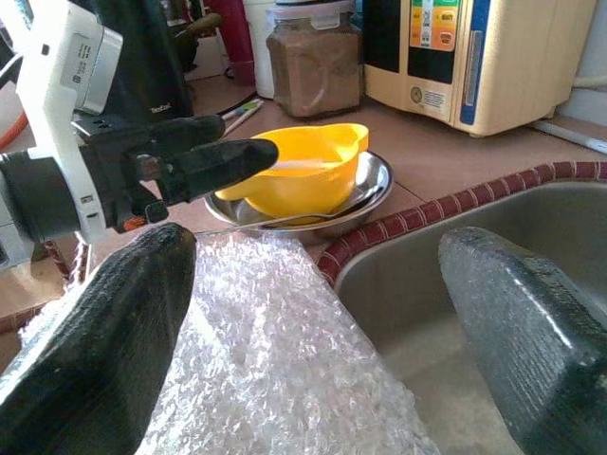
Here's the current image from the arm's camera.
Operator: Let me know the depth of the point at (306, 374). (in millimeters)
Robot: 174 millimeters
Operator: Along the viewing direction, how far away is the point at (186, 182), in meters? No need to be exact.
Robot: 0.22 meters
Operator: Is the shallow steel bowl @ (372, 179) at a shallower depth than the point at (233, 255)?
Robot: no
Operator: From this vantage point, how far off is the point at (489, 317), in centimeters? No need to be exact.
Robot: 8 centimeters
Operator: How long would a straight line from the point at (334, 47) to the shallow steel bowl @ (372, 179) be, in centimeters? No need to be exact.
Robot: 25 centimeters
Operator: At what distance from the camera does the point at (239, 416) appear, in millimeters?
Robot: 162 millimeters
